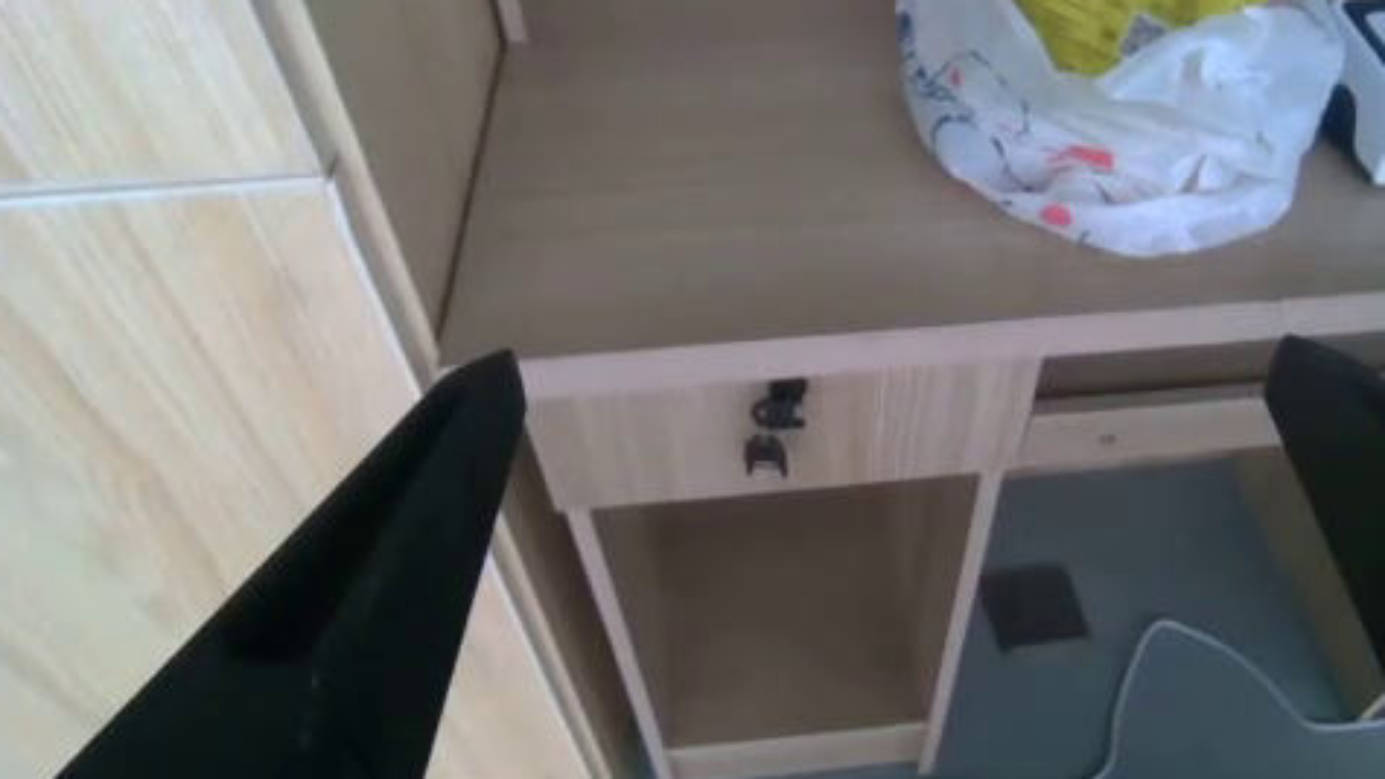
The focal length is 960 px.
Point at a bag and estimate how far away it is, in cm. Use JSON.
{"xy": [1124, 138], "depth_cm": 48.3}
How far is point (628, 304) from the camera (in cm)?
50.2
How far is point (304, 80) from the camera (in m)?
0.375
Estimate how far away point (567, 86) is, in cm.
63.0
